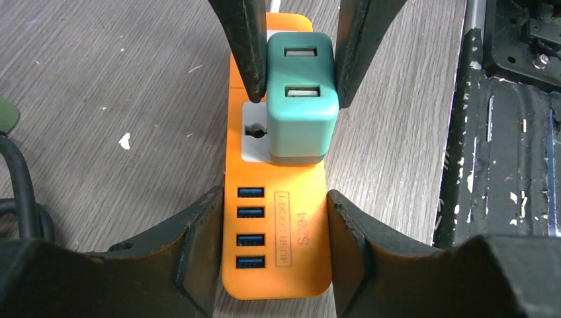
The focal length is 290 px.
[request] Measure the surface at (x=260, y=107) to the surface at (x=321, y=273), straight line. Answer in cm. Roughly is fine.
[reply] The Euclidean distance from the surface at (x=260, y=107) to the surface at (x=321, y=273) measures 8 cm.
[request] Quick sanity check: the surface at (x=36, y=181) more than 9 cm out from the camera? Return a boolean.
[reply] True
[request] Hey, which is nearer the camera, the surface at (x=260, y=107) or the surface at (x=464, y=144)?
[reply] Looking at the surface at (x=260, y=107) and the surface at (x=464, y=144), the camera sits closer to the surface at (x=260, y=107).
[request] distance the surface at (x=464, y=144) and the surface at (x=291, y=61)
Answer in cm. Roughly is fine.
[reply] Between the surface at (x=464, y=144) and the surface at (x=291, y=61), the distance is 15 cm.
